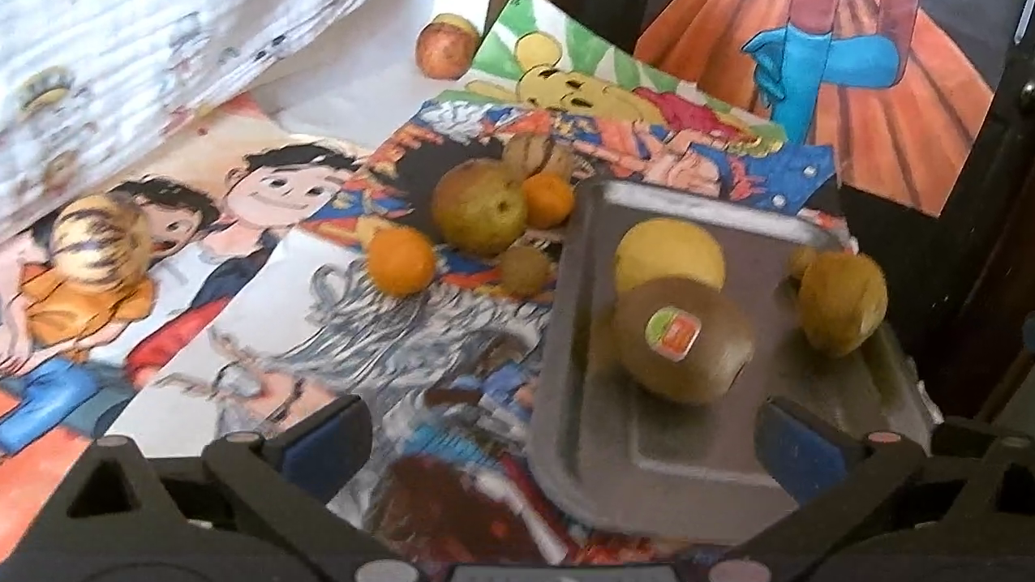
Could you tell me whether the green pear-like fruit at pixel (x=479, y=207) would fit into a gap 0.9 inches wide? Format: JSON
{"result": false}
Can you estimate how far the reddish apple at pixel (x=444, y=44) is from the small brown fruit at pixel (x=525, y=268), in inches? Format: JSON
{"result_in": 15}
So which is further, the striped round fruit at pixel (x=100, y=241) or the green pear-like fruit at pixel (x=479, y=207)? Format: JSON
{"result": "green pear-like fruit"}
